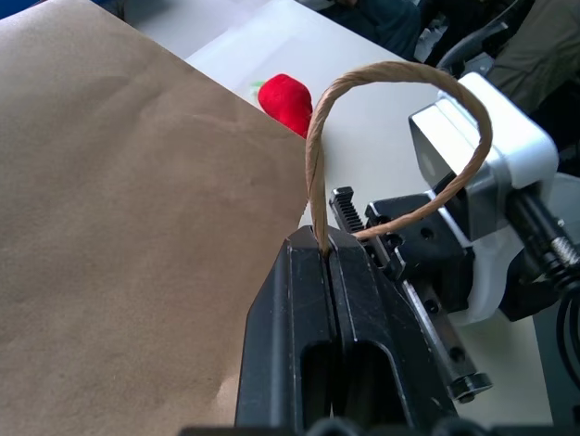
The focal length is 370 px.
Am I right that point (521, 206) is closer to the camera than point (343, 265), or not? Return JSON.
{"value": false}
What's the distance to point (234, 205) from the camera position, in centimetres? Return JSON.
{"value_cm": 16.1}
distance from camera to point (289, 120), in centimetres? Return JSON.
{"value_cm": 32.4}
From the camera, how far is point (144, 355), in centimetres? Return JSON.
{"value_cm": 11.0}
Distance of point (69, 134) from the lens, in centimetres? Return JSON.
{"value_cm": 13.9}
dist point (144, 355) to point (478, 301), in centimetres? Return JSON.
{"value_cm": 14.4}
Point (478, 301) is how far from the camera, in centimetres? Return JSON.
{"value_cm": 16.9}
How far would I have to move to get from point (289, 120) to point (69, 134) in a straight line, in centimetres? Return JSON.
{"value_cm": 21.1}
